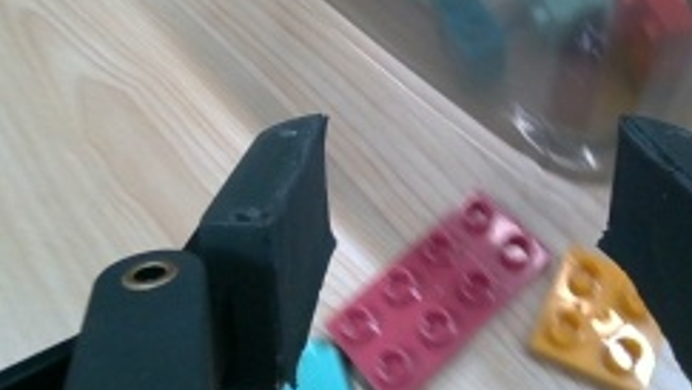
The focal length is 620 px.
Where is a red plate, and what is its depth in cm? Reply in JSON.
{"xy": [437, 300], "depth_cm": 17.8}
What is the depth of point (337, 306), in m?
0.192
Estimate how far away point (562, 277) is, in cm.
17.9
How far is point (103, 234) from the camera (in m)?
0.216
